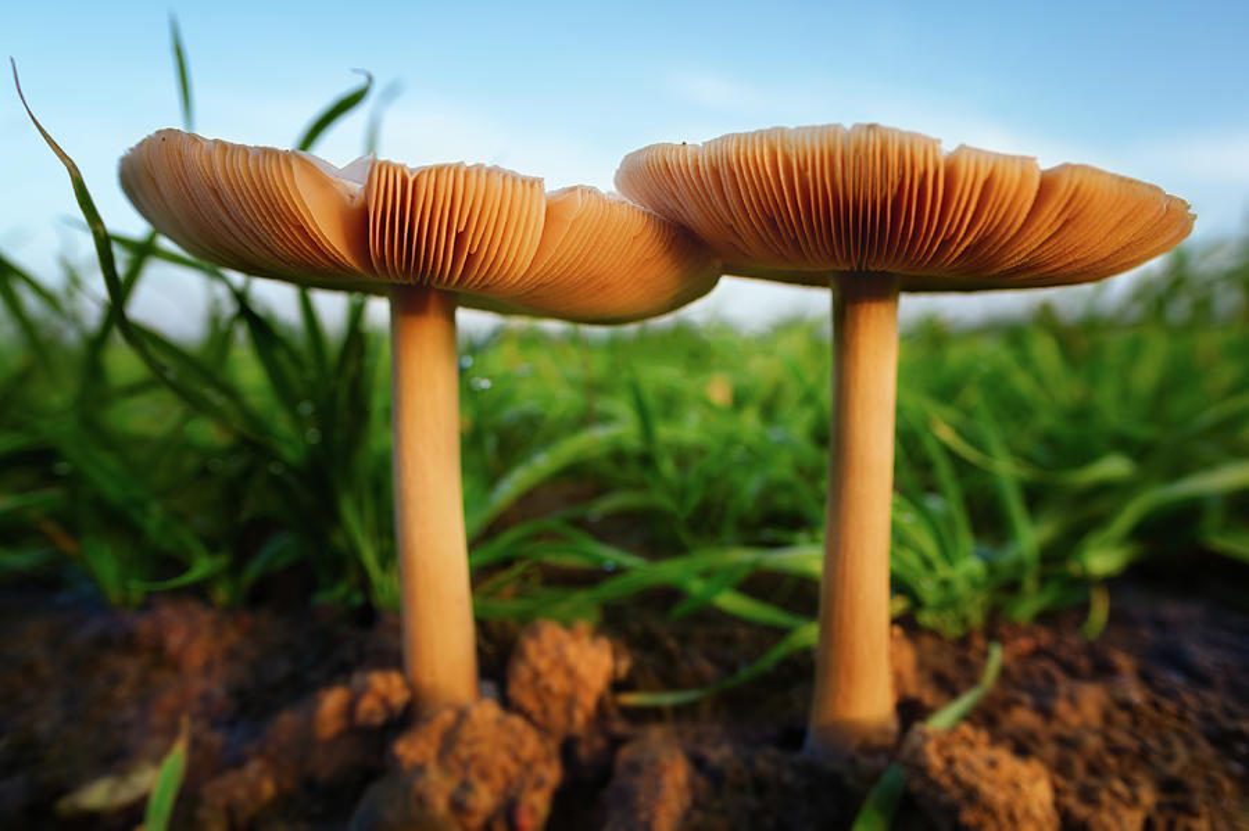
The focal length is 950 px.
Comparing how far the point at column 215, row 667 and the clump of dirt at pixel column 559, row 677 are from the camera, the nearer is the clump of dirt at pixel column 559, row 677.
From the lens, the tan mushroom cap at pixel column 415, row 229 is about 13 cm away.
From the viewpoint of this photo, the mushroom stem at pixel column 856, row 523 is 16 cm away.
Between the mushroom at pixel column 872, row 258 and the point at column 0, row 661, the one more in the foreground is the mushroom at pixel column 872, row 258.
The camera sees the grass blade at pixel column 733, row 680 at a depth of 18 cm.
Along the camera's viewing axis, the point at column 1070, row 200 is 13 cm out.
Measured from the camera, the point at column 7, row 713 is 19 cm away.
